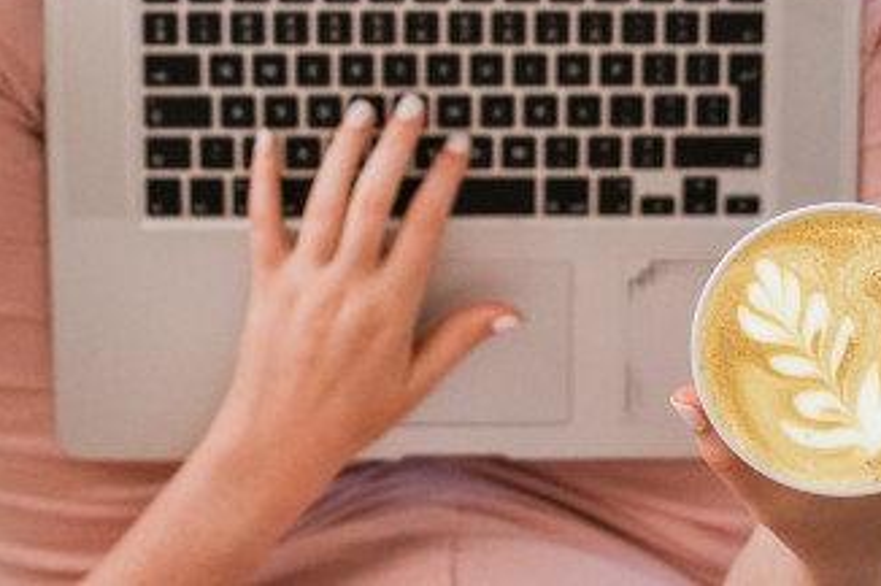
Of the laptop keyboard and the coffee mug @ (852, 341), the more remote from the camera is the laptop keyboard.
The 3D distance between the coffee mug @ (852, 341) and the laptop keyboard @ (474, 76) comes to 27.5 cm.
